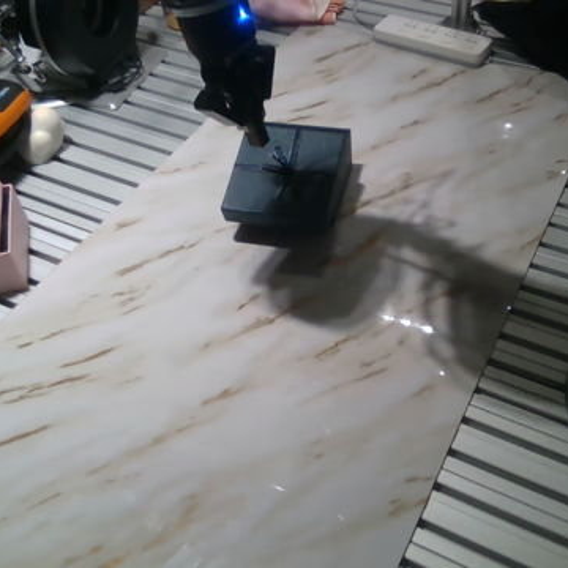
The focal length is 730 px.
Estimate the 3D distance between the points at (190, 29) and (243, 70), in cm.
7.1
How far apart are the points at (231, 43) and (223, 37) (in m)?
0.01
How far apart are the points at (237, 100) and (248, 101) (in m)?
0.01
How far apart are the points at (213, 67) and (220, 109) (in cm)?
4.3
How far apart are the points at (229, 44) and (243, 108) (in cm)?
8.1
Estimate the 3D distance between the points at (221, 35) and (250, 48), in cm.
6.6
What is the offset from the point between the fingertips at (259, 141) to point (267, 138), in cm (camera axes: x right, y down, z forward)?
1.0, -0.2, -0.6
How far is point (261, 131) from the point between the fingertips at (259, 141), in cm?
1.3
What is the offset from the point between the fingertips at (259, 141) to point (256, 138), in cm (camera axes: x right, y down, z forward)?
-0.1, 0.0, -1.7
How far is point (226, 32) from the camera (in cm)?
71.3
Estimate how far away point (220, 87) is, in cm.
75.6
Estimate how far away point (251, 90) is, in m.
0.80
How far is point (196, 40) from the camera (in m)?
0.72
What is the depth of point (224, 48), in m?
0.72
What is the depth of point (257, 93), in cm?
80.2
